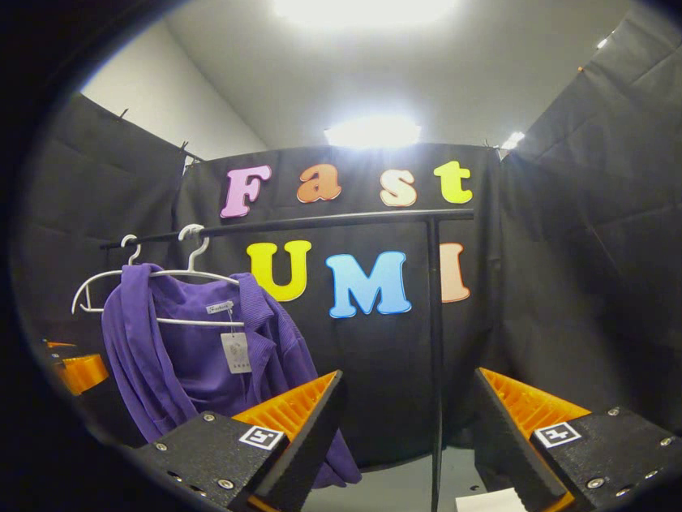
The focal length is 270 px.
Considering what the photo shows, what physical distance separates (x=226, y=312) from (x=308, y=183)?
1.034 metres

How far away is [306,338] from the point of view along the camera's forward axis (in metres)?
1.178

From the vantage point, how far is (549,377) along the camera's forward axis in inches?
22.84

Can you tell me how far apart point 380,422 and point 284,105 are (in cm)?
340.5

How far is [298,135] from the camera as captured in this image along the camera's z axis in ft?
10.591

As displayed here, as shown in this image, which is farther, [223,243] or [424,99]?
[424,99]

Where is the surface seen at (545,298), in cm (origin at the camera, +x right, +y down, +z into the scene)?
(73.8, 18.6, 73.3)

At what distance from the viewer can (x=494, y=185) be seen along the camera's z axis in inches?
46.10

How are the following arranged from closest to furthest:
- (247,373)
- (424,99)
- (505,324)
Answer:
(247,373) → (505,324) → (424,99)

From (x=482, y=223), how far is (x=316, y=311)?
0.953m

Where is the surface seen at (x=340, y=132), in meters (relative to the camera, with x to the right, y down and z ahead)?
(-0.104, -1.822, 3.108)

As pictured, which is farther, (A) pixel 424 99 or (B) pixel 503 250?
(A) pixel 424 99

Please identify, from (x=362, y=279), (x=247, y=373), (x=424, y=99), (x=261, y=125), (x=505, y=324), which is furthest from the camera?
(x=261, y=125)

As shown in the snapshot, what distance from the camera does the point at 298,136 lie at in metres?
3.258

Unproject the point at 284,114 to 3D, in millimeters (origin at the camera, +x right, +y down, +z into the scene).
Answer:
(-821, -1922, 2731)

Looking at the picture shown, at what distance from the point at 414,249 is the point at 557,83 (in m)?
2.690

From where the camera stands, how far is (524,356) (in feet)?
2.430

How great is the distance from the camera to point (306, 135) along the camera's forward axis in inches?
126.87

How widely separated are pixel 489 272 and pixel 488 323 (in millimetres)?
288

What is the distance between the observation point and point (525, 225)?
3.042 ft

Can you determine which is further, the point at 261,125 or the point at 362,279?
the point at 261,125

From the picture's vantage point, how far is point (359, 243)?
48.57 inches

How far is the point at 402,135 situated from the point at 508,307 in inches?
119.58
